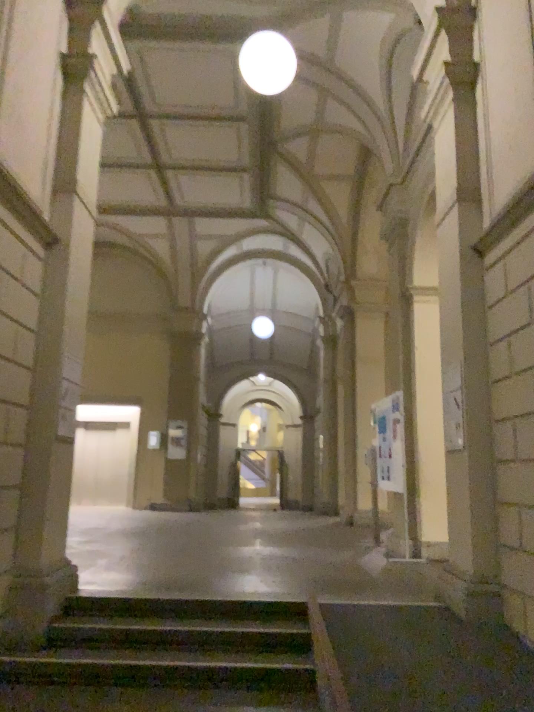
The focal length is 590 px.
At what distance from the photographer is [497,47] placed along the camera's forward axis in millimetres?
4219

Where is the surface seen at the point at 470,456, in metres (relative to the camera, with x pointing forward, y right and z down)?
(4.43, 1.52, 0.80)

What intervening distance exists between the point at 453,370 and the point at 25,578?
353 centimetres

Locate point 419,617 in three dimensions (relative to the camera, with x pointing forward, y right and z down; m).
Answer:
(3.94, 1.02, 1.79)

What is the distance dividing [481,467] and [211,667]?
232cm

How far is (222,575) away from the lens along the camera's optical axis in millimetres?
4926

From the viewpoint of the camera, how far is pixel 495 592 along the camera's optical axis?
409 cm

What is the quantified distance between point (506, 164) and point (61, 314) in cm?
349

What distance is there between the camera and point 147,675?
3764mm

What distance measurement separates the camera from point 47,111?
459 cm

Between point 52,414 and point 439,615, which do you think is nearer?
point 439,615

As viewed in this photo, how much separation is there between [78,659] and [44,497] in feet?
3.62

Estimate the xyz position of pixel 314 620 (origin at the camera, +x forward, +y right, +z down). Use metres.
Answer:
(3.85, 0.31, 1.76)

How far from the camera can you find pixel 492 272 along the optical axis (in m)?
4.34

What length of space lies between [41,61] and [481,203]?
3433 mm

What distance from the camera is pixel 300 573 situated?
4.92 m

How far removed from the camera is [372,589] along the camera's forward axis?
14.7ft

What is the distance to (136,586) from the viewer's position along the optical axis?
15.3ft

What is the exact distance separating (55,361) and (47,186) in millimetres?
1392
